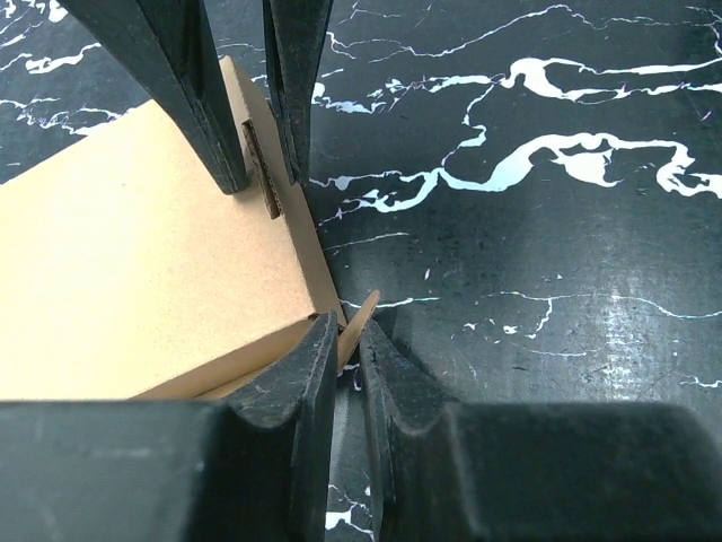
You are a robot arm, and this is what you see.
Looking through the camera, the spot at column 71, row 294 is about 17.5 cm away.
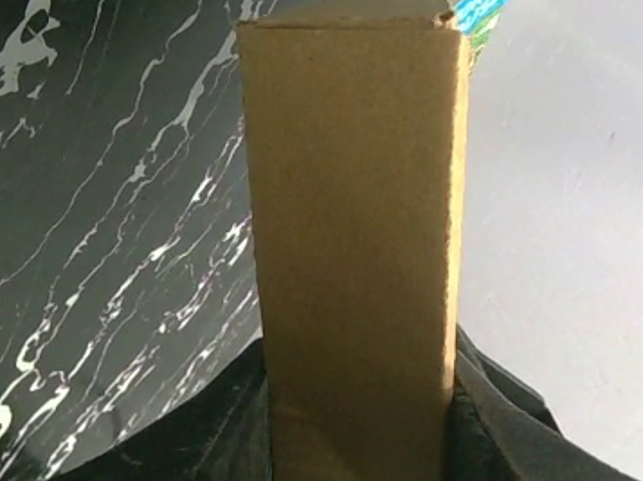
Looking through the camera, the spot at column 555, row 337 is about 68.0 cm away.
